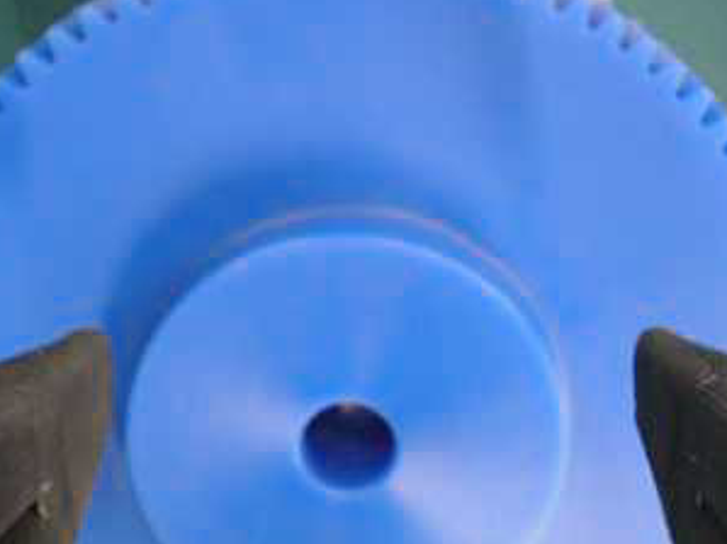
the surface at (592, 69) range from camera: 170 millimetres.
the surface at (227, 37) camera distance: 169 millimetres.
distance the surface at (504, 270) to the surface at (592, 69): 24 millimetres.
